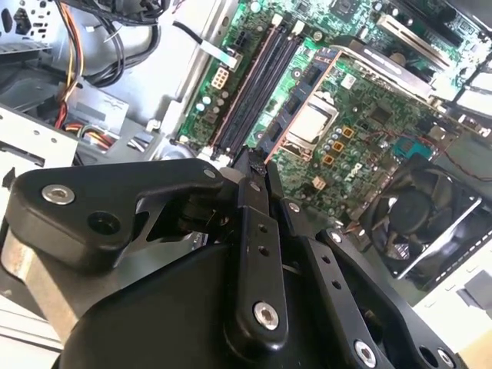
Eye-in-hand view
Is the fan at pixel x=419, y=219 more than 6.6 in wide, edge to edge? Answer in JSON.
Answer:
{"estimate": false}
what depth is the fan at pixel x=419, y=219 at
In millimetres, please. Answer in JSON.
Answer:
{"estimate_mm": 262}
